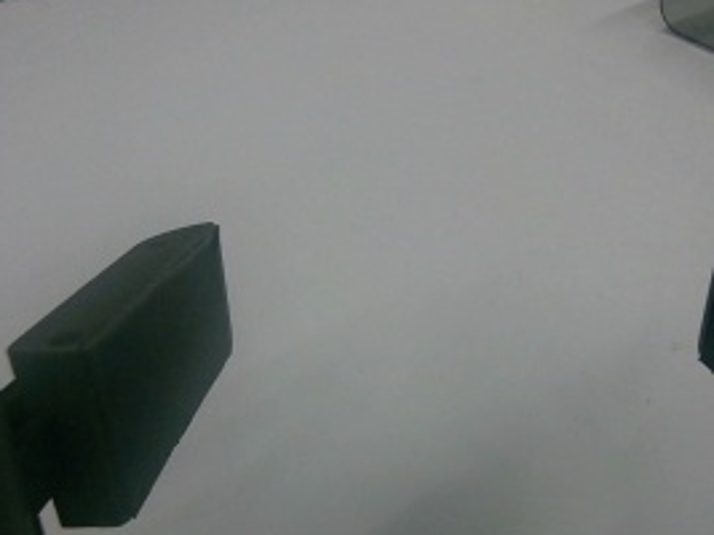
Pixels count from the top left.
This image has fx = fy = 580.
<question>Now determine: the point at (279, 30) or the point at (378, 520), which is farther from the camera? Answer in a sentence.</question>
<answer>It would be the point at (279, 30).</answer>
<question>Now determine: the point at (92, 62) or the point at (576, 100), which is farther from the camera? Answer in a sentence.</question>
<answer>It would be the point at (92, 62).</answer>
<question>Now determine: the point at (506, 367) or the point at (217, 124), which is farther from the camera? Answer in a sentence.</question>
<answer>It would be the point at (217, 124).</answer>
<question>How far is the point at (279, 30) from the point at (506, 367) in centimetres? Roughly is fine. Tell me briefly.</question>
<answer>Roughly 23 centimetres in a straight line.</answer>
<question>Tell me the distance between the point at (576, 100) and the point at (92, 62). Answer in centimetres. Roughly is fine. Tell me briefly.</question>
<answer>~23 centimetres</answer>
